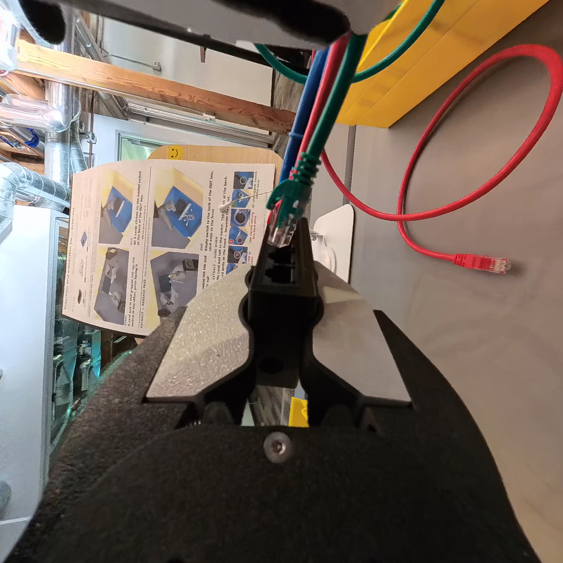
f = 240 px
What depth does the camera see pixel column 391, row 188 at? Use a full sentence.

Pixel column 391, row 188 lies at roughly 31.8 centimetres from the camera.

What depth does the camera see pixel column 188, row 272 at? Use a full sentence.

Pixel column 188, row 272 lies at roughly 37.5 centimetres from the camera.

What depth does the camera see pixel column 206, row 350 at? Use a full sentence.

Pixel column 206, row 350 lies at roughly 7.5 centimetres from the camera.

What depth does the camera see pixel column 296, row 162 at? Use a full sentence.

Pixel column 296, row 162 lies at roughly 9.5 centimetres from the camera.

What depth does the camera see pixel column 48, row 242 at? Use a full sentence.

Pixel column 48, row 242 lies at roughly 218.1 centimetres from the camera.

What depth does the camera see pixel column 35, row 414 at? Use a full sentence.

Pixel column 35, row 414 lies at roughly 221.8 centimetres from the camera.

